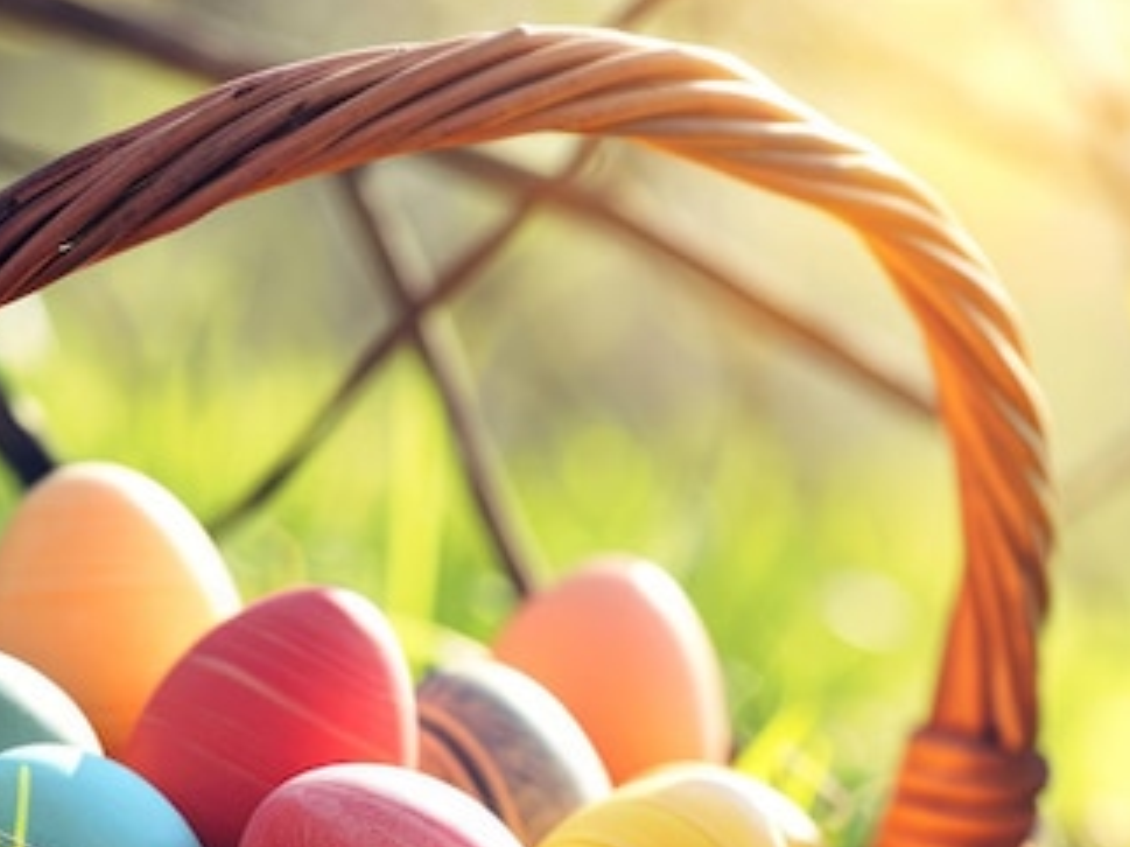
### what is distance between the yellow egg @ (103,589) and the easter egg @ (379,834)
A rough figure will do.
4 inches.

